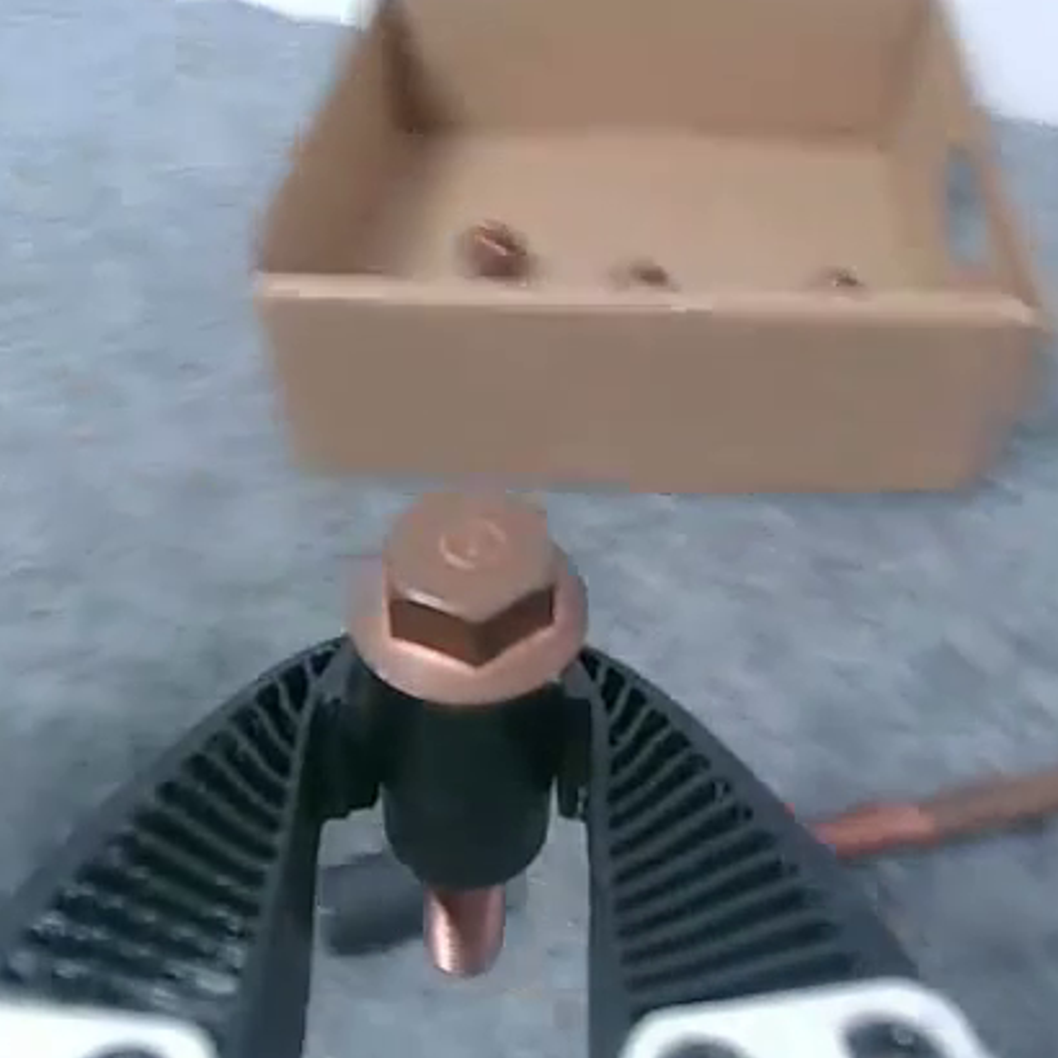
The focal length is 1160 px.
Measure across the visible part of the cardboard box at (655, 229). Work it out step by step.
Real span: about 19.9 cm
Edge pixels: (267, 229), (1020, 229)
Span in the image = 1020 - 267 = 753 px
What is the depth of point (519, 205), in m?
0.41
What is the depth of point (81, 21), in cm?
51.9
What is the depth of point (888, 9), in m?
0.40
